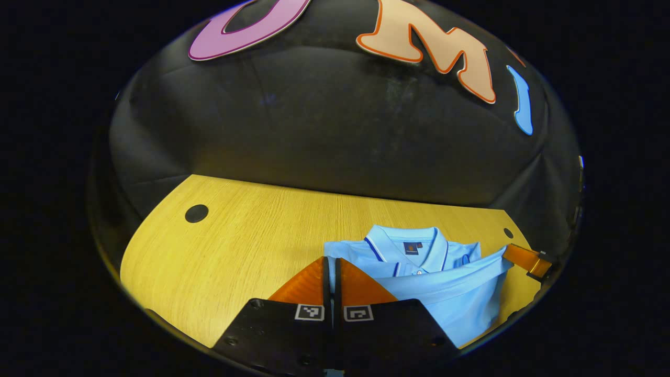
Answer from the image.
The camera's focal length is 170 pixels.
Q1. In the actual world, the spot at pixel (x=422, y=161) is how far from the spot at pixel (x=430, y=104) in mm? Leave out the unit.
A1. 127

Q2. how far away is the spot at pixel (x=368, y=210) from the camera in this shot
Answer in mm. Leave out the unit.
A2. 322

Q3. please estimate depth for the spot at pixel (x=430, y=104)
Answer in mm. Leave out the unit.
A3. 213

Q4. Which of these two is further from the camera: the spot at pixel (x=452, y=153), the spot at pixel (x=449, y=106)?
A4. spot at pixel (x=452, y=153)

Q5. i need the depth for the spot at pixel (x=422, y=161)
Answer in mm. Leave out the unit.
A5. 290

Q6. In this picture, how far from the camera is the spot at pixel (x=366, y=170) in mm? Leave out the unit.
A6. 307

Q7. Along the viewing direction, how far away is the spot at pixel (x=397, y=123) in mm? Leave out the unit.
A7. 244

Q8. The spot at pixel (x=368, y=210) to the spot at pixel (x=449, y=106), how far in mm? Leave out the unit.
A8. 280

